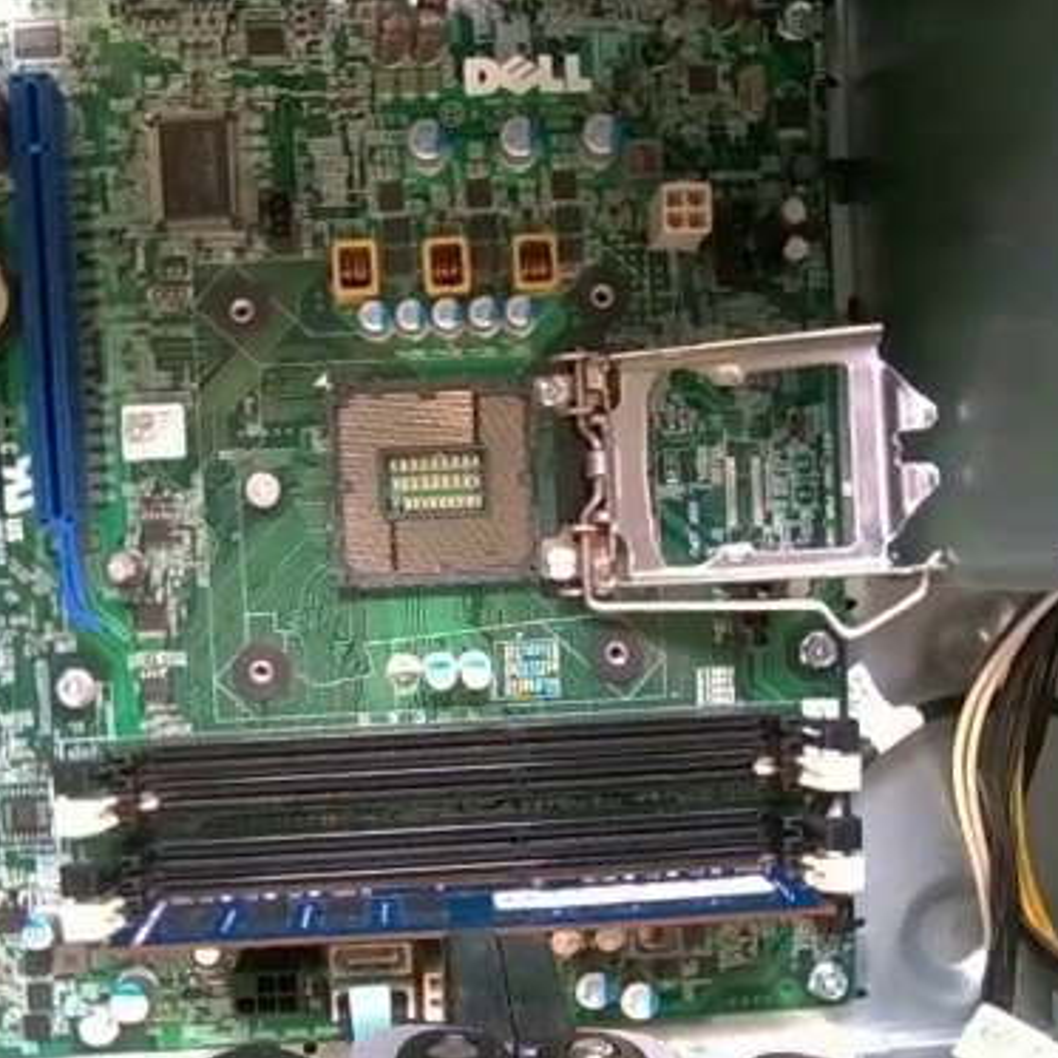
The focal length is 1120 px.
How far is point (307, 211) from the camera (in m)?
0.232
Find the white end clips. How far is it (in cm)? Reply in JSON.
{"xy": [841, 875], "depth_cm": 22.4}
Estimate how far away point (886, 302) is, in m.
0.233
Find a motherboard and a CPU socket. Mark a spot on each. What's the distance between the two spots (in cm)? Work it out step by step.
Motherboard: at (251, 614), depth ≈ 23.6 cm
CPU socket: at (432, 483), depth ≈ 23.5 cm
Difference across the image ≈ 4.7 cm
Depth difference = 23.6 − 23.5 = 0.1 cm
Total distance = √(difference across the image² + depth difference²) = √(4.7² + 0.1²) = 4.7 cm
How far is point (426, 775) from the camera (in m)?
0.234
